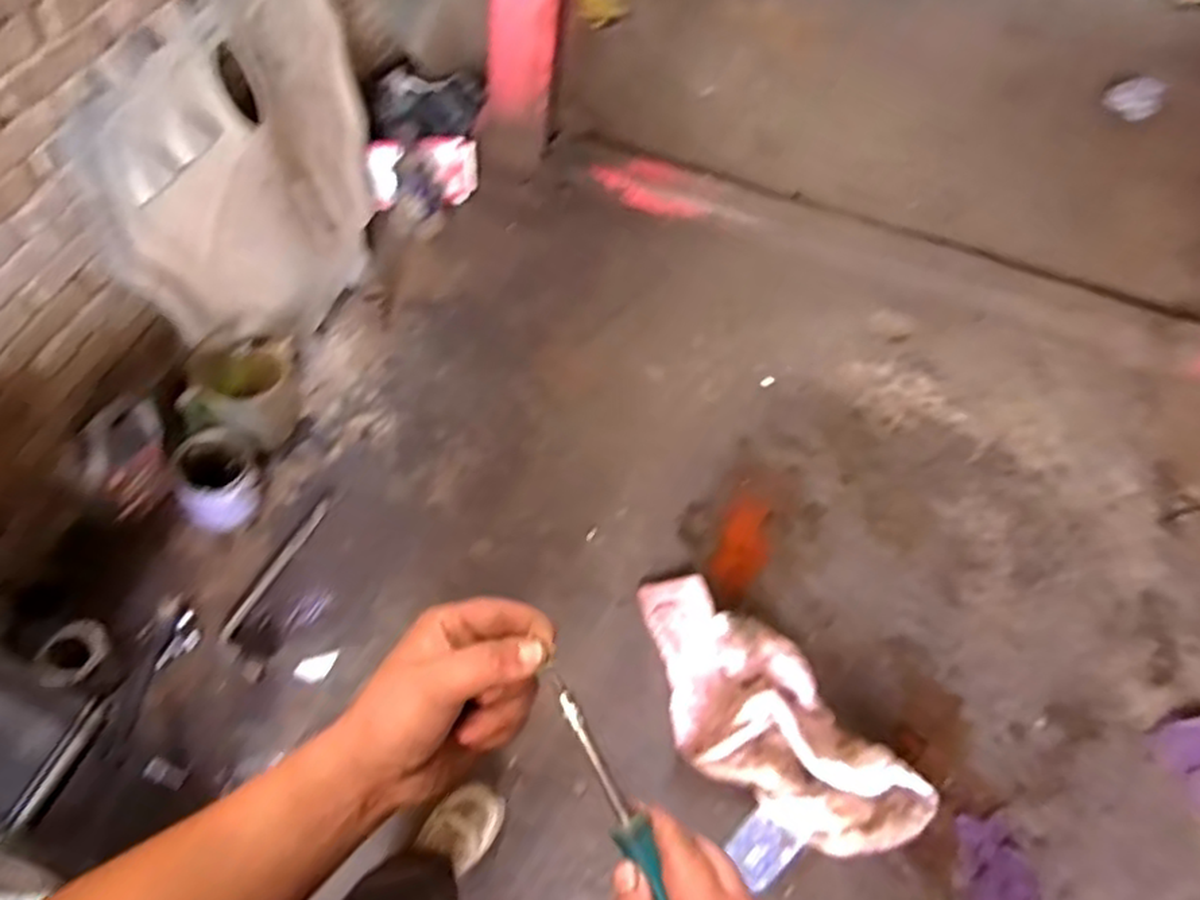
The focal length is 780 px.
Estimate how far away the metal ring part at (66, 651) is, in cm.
140.8
